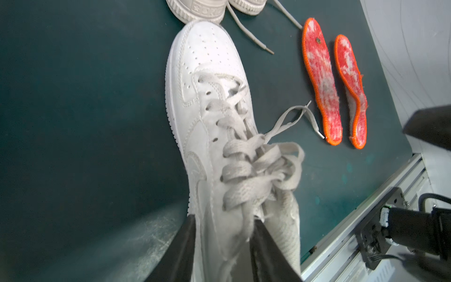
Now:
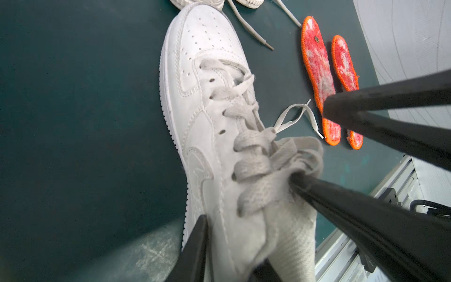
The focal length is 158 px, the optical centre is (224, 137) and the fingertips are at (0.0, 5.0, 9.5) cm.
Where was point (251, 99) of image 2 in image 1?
[244, 108]
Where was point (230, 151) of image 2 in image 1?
[220, 156]
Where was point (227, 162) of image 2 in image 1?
[217, 166]
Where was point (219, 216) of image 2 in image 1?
[210, 211]
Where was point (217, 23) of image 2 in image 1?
[216, 38]
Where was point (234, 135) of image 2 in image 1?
[224, 143]
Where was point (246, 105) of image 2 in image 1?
[237, 116]
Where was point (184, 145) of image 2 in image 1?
[184, 149]
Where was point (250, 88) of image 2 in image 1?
[245, 97]
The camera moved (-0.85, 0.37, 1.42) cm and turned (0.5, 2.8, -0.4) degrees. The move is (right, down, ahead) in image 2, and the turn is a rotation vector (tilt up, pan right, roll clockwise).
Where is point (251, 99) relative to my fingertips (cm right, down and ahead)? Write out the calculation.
Match in image 1: (244, 108)
Lens distortion: small, but non-square pixels can throw off triangulation
Depth ≈ 12.8 cm
Right of the camera ≈ 2.2 cm
Down from the camera ≈ -2.9 cm
Offset = (right, down, depth) − fingertips = (2.2, -2.9, 12.8) − (0.0, 5.0, 9.5) = (2.2, -7.9, 3.3) cm
Between the fingers? no
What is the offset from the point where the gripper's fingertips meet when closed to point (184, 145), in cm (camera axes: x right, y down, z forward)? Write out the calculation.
Match in image 1: (184, 149)
Lens distortion: small
With the camera's turn undone = (184, 149) rotated by (-0.5, -2.8, 0.4) degrees = (176, 150)
Shift in x = 176 − 184 = -8 px, too small to triangulate
Depth ≈ 11.5 cm
Right of the camera = (x − centre x) × depth ÷ focal length = (184 − 224) × 11.5 ÷ 158 = -2.9 cm
Down from the camera = (y − centre y) × depth ÷ focal length = (145 − 137) × 11.5 ÷ 158 = 0.6 cm
Offset = (right, down, depth) − fingertips = (-2.9, 0.6, 11.5) − (0.0, 5.0, 9.5) = (-2.9, -4.4, 2.0) cm
Between the fingers? no
